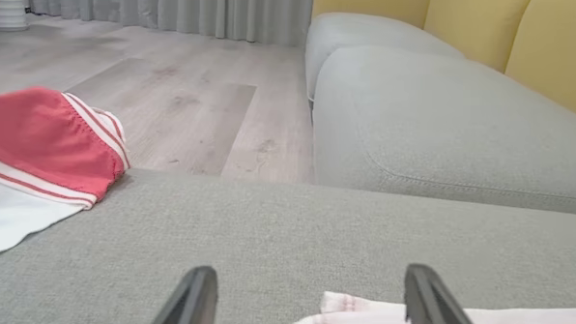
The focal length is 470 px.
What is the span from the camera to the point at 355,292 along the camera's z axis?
0.282 m

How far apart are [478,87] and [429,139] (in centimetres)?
43.9

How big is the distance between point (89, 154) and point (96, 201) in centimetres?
5.0

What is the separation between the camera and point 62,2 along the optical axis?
147.04 inches

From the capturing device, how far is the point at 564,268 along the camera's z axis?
1.093 feet

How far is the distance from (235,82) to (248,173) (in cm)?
112.1

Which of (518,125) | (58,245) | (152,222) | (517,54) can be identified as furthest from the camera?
(517,54)

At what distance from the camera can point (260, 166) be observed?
58.06 inches

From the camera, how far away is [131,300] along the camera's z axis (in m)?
0.262

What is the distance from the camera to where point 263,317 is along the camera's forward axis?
0.256 metres

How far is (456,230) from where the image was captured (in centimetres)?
38.1

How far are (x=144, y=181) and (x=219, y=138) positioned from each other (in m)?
1.241

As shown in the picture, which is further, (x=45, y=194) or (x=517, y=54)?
(x=517, y=54)

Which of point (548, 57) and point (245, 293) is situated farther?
point (548, 57)

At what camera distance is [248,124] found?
1852mm

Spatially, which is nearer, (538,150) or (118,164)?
(118,164)

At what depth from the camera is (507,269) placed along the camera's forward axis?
1.066 ft

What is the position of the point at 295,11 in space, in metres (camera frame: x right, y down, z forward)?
(0.060, -1.092, 3.686)

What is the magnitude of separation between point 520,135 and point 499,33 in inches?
42.91

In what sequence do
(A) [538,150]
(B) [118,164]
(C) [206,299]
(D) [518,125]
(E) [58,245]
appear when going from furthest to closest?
1. (D) [518,125]
2. (A) [538,150]
3. (B) [118,164]
4. (E) [58,245]
5. (C) [206,299]

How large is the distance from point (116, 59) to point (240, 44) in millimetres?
1117

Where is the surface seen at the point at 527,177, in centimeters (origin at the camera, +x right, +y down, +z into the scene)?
(32.8, 2.0, 63.5)

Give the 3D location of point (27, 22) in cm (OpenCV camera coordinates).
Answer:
(-173.2, -91.6, 336.6)
